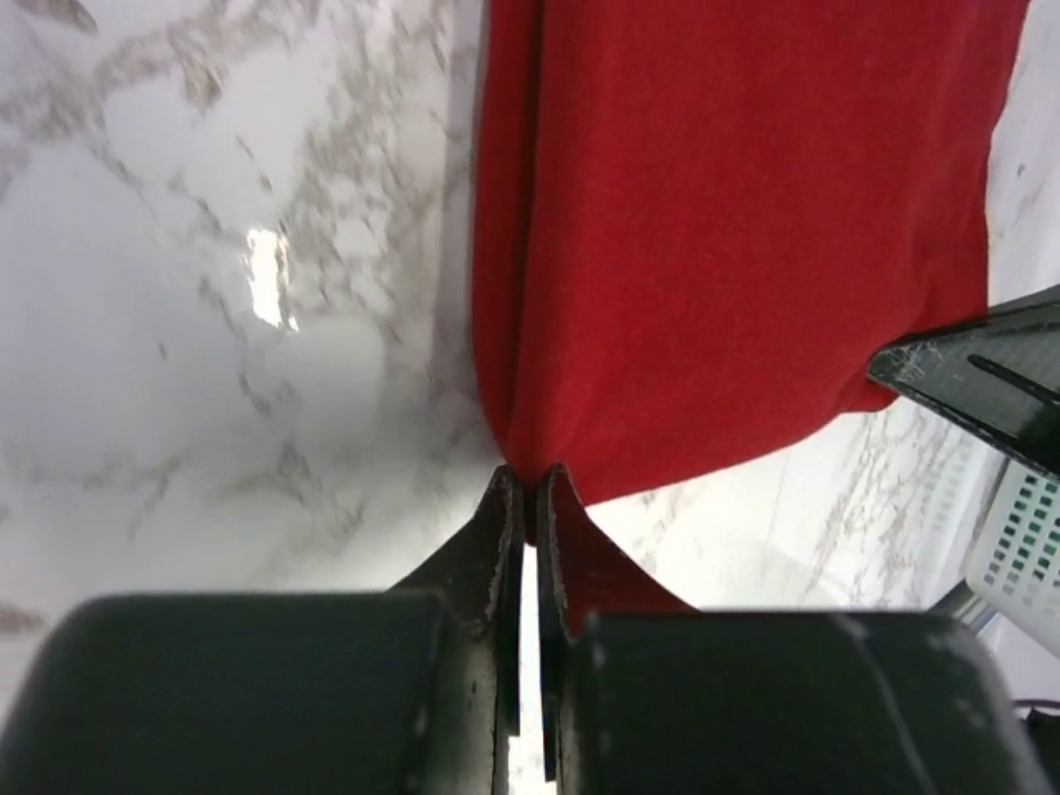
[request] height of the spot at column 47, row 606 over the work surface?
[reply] Approx. 0.0 cm
